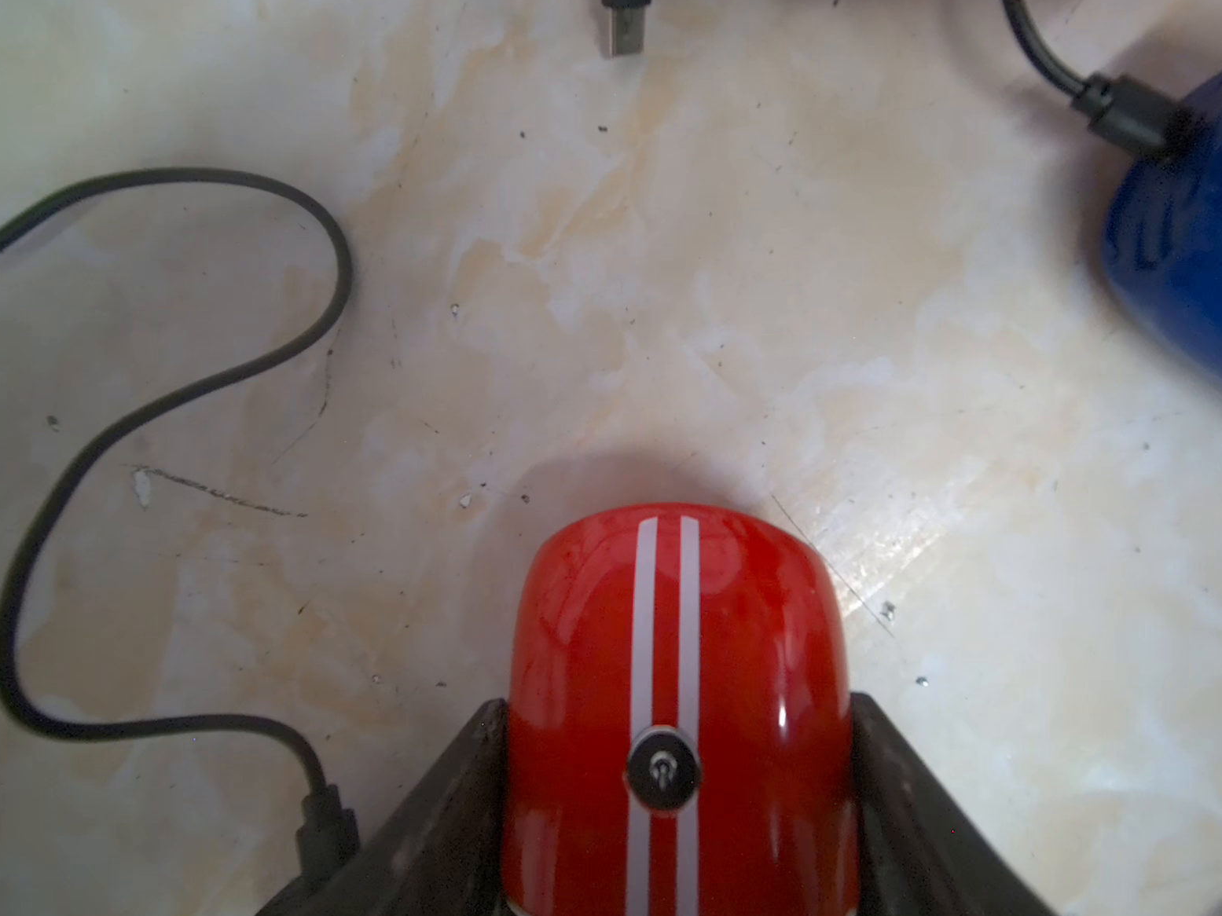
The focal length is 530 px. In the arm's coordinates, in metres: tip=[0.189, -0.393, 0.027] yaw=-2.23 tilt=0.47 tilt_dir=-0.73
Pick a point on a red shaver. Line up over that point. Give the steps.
Red shaver: at (729, 606)
Where the gripper would land: (664, 737)
Error right in the picture ≈ 0.009 m
Error up in the picture ≈ 0.028 m
Picture right, in the arm's axes = (cos(yaw), sin(yaw)) = (cos(-2.23), sin(-2.23)) = (-0.612, -0.790)
Picture up, in the arm's axes = (-sin(yaw), cos(yaw)) = (0.790, -0.612)
Move = error right × picture right + error up × picture up = 0.009 × (-0.612, -0.790) + 0.028 × (0.790, -0.612) = (0.017, -0.024) m
New position = tip + move = (0.189, -0.393) + (0.017, -0.024) = (0.206, -0.417) m
Distance to move = √(0.017² + (-0.024)²) = 0.029 m
Already lined up (within 0.02 m)? 0.029 ≥ 0.02, so no
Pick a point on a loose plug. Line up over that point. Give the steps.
Loose plug: at (623, 29)
Where the gripper would land: (664, 737)
Error right in the picture ≈ -0.007 m
Error up in the picture ≈ 0.127 m
Picture right, in the arm's axes = (cos(yaw), sin(yaw)) = (cos(-2.23), sin(-2.23)) = (-0.612, -0.790)
Picture up, in the arm's axes = (-sin(yaw), cos(yaw)) = (0.790, -0.612)
Move = error right × picture right + error up × picture up = -0.007 × (-0.612, -0.790) + 0.127 × (0.790, -0.612) = (0.105, -0.072) m
New position = tip + move = (0.189, -0.393) + (0.105, -0.072) = (0.294, -0.465) m
Distance to move = √(0.105² + (-0.072)²) = 0.127 m
Already lined up (within 0.02 m)? 0.127 ≥ 0.02, so no
